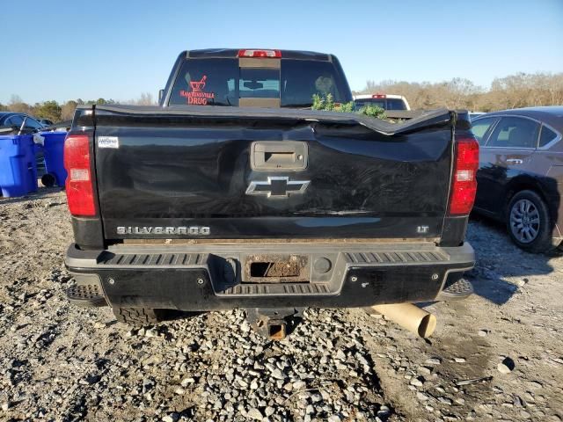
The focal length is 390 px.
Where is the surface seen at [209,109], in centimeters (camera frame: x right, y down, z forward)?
(-43, -61, 233)

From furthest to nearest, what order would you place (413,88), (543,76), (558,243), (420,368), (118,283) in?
1. (413,88)
2. (543,76)
3. (558,243)
4. (420,368)
5. (118,283)

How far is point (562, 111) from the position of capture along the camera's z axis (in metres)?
5.03

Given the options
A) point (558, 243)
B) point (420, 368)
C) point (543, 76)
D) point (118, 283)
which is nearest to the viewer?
point (118, 283)

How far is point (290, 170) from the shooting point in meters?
2.25

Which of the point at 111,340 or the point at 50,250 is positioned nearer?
the point at 111,340

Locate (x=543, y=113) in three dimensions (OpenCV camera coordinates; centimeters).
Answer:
(347, -129, 512)

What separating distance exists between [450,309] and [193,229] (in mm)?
2664

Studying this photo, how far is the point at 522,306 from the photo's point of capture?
371 centimetres

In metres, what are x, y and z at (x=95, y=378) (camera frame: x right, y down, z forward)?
(-1.25, 1.13, 2.59)

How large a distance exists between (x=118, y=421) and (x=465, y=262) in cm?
228

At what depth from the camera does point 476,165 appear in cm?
239

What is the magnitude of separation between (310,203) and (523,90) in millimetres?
35776

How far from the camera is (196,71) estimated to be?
4082 millimetres

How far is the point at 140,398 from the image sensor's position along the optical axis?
2424mm

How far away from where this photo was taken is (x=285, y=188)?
227 cm

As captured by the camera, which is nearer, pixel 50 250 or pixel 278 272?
pixel 278 272

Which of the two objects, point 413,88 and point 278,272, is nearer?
point 278,272

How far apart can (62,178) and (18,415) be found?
8.61 m

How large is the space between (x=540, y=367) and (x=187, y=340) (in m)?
2.62

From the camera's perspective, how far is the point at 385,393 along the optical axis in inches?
98.4

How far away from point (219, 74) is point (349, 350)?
301 centimetres

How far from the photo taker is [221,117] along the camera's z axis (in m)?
2.19
